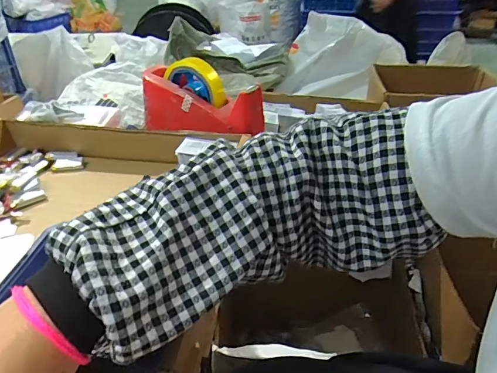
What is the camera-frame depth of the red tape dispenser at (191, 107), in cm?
56.6
